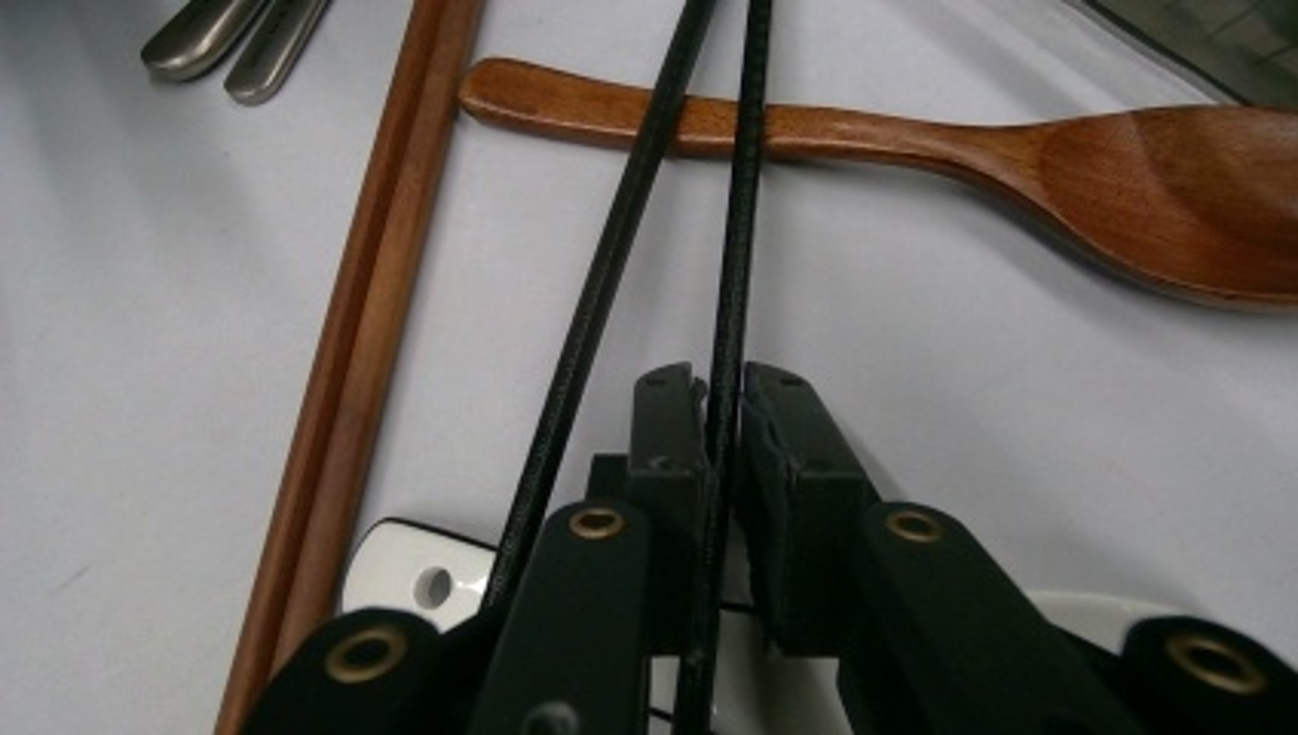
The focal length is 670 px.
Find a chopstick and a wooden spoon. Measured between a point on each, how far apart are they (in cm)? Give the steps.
Chopstick: at (322, 485), depth: about 11.1 cm
Wooden spoon: at (1164, 182), depth: about 11.8 cm
Difference across the image: about 15.6 cm
Depth difference = 11.8 - 11.1 = 0.7 cm
Straight-line distance = sqrt(difference across the image^2 + depth difference^2) = sqrt(15.6^2 + 0.7^2) = 15.6 cm
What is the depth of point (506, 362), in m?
0.124
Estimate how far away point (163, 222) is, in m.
0.149
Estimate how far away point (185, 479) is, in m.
0.121
